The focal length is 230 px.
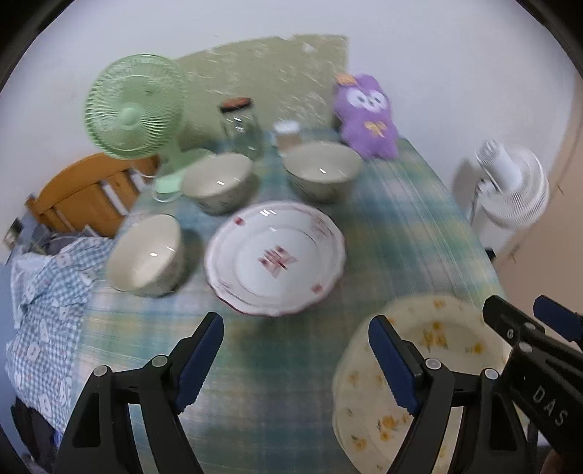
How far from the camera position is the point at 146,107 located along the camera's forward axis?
0.274 metres

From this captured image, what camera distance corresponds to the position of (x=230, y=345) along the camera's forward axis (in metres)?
0.230

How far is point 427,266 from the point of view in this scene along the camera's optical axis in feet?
0.897

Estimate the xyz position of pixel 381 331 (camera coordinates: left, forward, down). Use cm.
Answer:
(-4.0, 8.9, 4.2)

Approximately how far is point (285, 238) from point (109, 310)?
313 millimetres

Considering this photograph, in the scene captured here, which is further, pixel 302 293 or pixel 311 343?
pixel 302 293

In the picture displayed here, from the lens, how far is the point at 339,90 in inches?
17.00

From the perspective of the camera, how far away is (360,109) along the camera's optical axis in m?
0.413

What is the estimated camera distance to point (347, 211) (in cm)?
35.3

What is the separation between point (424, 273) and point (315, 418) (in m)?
0.227

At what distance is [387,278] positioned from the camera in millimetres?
269

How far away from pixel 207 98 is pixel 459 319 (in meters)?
0.662

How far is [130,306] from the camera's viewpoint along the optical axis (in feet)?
0.883

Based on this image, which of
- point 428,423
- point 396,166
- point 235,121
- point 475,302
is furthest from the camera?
point 396,166

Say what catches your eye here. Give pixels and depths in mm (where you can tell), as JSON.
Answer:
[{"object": "glass jar", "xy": [240, 127]}, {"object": "purple plush toy", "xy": [367, 116], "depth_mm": 412}, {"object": "green fan", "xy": [133, 107], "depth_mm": 259}, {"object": "small cup", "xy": [287, 134], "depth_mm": 436}, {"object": "wooden chair", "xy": [85, 193]}]

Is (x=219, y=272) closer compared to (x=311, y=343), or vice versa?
(x=311, y=343)

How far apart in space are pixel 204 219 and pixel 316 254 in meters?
0.208

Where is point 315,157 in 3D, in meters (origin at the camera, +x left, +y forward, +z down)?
(-0.042, 0.379, -0.139)
